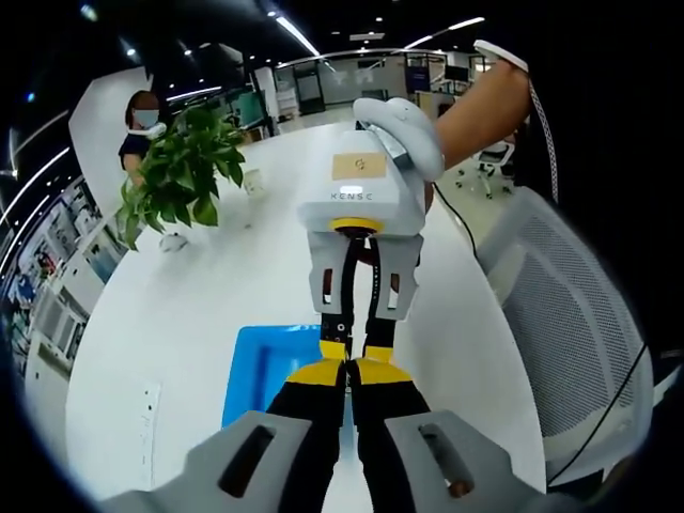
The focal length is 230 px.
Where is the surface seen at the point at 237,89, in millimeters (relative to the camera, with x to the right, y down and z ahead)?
(-2568, -3971, 3768)

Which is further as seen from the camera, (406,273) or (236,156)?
(236,156)

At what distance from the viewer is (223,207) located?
66.1cm

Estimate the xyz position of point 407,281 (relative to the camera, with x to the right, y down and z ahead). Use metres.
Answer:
(0.044, 0.017, 0.155)

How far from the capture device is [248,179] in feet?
2.006

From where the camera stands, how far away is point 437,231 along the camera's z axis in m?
0.423

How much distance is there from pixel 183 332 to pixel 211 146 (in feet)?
1.274

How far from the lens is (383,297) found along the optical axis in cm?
15.8

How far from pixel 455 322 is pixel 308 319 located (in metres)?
0.216

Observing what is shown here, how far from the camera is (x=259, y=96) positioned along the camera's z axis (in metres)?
1.258

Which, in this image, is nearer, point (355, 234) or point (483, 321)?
point (355, 234)

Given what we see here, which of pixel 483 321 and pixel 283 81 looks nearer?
pixel 483 321

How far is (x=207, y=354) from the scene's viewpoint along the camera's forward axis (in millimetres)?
293

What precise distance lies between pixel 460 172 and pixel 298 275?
95.12 inches

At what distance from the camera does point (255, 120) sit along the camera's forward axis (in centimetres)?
134.1

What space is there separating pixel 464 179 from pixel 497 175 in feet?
1.629

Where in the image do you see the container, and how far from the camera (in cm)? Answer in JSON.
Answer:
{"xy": [258, 369], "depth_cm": 26.6}

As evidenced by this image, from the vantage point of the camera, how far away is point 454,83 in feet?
11.115
